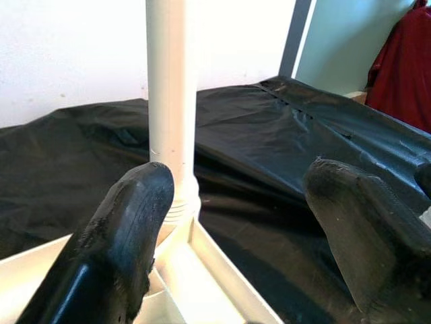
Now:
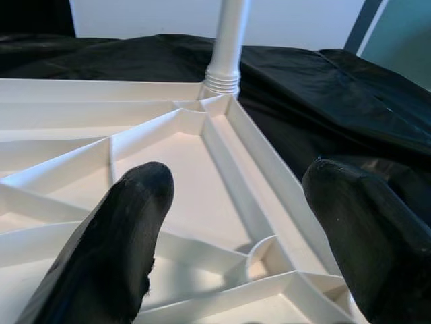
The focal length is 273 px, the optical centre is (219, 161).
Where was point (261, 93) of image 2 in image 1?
[228, 181]
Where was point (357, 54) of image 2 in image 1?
[293, 76]
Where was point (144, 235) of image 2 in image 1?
on the gripper
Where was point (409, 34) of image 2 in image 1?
[333, 48]
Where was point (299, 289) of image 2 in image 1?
out of view
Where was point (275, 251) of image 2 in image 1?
out of view
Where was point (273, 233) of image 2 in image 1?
out of view
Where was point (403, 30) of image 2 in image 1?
[327, 45]
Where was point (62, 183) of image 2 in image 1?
out of view
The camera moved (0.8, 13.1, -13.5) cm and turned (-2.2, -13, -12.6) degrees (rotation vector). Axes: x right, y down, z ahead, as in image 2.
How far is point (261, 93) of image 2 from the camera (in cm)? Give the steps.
In image 1: (228, 181)
Lens distortion: small
Without the rotation = (228, 181) rotated by (2.2, 13, 12.6) degrees = (287, 179)
Parallax in y = 179 - 93 = 86 px
Pixels from centre = 179 - 161 = 18 px
Depth = (focal length * move down - pixels from centre * move ahead) / parallax = (273 * 13.1 - 18 * (-13.5)) / 86 = (3576.3 - (-243)) / 86 = 3819.3 / 86 = 44.4 cm
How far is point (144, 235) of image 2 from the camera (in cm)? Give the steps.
In image 1: it moves with the camera, so can't triangulate
Depth by eye ≈ 7.4 cm
